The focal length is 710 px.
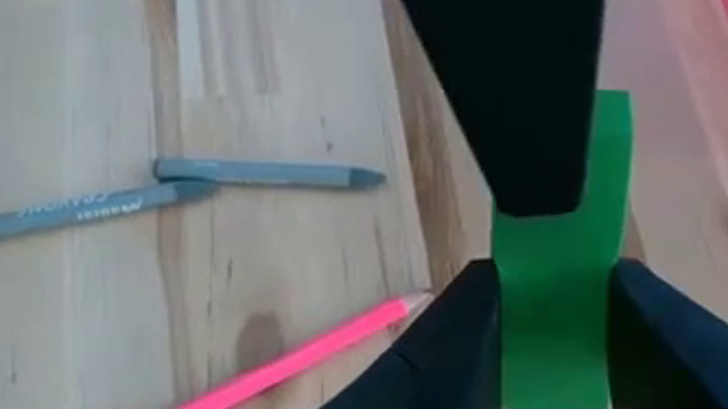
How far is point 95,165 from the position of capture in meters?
0.296

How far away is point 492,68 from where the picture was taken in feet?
0.268

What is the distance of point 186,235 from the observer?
0.935ft

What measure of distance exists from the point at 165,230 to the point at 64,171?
0.047 metres

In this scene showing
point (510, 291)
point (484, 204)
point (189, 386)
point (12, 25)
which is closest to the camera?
point (510, 291)

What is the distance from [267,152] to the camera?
0.974ft

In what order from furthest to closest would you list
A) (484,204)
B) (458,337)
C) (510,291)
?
1. (484,204)
2. (510,291)
3. (458,337)

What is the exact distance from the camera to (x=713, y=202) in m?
0.284

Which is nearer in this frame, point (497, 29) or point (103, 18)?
point (497, 29)

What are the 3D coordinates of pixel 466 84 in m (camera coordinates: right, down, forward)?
(0.013, -0.015, 0.084)

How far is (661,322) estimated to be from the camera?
7.8cm

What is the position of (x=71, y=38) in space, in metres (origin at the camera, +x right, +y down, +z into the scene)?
(-0.120, -0.070, 0.317)

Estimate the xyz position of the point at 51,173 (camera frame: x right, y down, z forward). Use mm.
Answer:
(-117, -12, 295)

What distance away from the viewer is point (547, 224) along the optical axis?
0.095m

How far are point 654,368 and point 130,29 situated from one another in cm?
29.2

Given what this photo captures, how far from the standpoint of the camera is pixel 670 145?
29.4 cm

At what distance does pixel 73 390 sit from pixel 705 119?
0.895 feet

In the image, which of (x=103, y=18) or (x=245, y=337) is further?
(x=103, y=18)

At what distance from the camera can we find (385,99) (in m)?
0.304

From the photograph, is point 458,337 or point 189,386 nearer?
point 458,337

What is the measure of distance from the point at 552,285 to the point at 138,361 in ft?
0.672

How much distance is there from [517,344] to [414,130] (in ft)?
0.668
